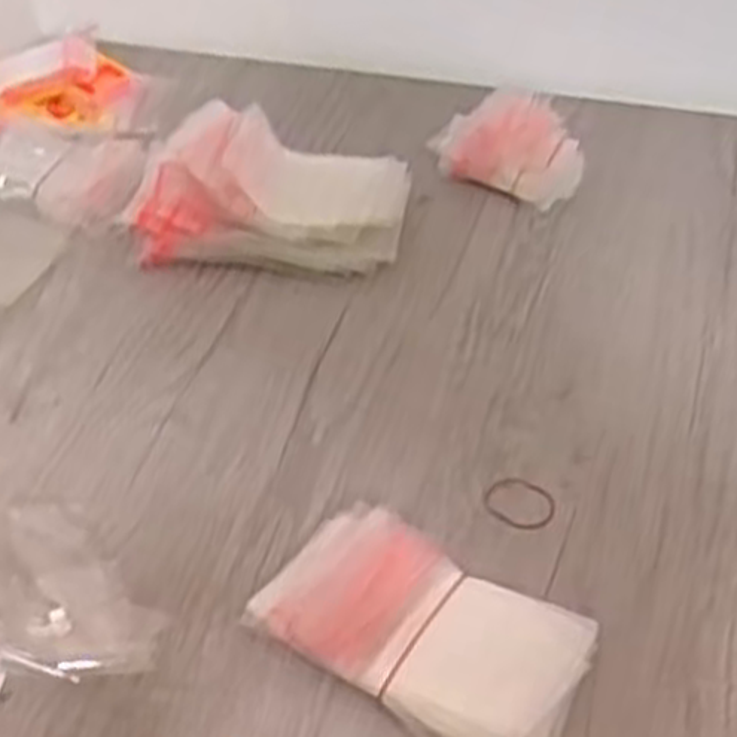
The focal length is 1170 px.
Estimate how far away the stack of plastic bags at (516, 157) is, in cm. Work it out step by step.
Edges: (436, 134), (577, 188)
Actual size ≈ 11.7 cm
Apparent size = sqrt((577 - 436)^2 + (188 - 134)^2) = 151 px
Depth = focal length * actual size / apparent size = 1170 * 11.7 / 151 = 90.7 cm
